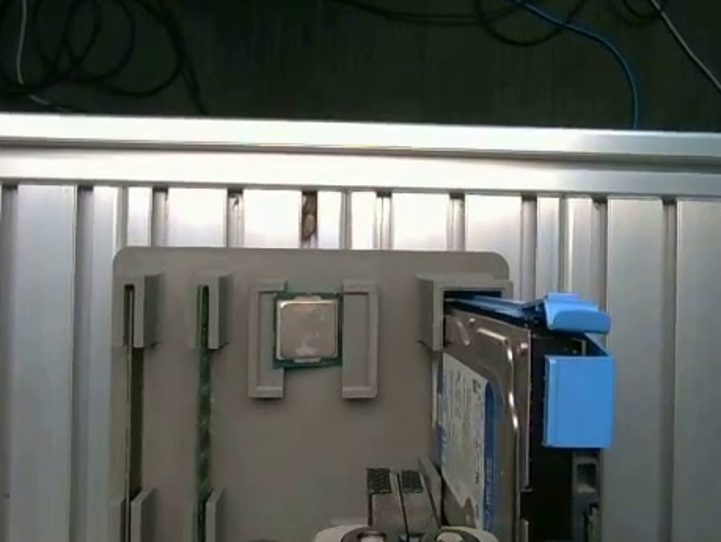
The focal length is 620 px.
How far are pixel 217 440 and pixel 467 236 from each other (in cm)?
17.0

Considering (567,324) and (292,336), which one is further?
(292,336)

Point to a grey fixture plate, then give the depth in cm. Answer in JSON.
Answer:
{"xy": [314, 459], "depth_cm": 32.5}

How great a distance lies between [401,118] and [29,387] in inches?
37.20

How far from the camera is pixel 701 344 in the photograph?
342 millimetres

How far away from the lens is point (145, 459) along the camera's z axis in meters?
0.32

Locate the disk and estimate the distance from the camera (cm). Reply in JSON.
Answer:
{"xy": [475, 423], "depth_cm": 23.6}

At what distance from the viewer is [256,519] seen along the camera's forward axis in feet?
1.06

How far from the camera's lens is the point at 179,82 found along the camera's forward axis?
3.778 feet

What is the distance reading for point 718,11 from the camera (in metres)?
1.18

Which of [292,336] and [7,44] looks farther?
[7,44]

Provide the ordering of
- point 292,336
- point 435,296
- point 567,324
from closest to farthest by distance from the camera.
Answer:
point 567,324 → point 435,296 → point 292,336

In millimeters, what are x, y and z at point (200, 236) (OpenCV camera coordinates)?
(-85, -19, 331)

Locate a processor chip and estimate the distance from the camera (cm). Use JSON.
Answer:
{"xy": [308, 330], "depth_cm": 31.6}

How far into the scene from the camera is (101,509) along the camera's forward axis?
1.078ft

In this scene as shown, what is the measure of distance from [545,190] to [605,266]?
0.175 ft

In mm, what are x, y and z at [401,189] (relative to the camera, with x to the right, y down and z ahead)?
(22, -44, 336)

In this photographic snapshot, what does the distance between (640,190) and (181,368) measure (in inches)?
10.42

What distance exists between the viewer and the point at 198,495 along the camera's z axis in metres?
0.30

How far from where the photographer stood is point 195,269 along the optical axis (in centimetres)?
32.3
